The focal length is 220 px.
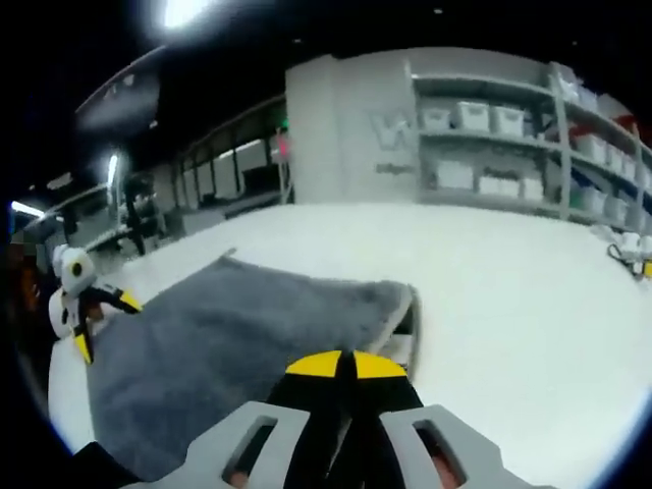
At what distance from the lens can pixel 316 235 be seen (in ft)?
1.745

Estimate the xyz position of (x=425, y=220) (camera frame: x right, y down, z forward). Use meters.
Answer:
(0.246, -0.095, 0.589)

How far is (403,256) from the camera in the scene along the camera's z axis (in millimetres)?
365

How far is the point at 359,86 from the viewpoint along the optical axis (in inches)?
83.64

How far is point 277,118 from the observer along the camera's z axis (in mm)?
3231

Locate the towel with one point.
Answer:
(234, 346)

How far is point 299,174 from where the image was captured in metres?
2.709

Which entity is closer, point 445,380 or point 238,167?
point 445,380

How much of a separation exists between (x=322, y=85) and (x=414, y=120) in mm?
1423

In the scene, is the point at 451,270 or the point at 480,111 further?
the point at 480,111

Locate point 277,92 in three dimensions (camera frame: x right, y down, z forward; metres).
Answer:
(-1.081, -2.788, 2.856)

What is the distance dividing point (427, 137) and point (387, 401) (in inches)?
103.20

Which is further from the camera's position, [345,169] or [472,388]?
[345,169]

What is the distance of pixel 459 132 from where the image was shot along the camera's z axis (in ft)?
4.672

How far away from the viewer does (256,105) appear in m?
3.169

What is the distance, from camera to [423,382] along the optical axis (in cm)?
13.7

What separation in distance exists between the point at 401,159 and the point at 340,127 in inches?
33.90

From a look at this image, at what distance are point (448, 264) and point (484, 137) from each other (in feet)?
5.814
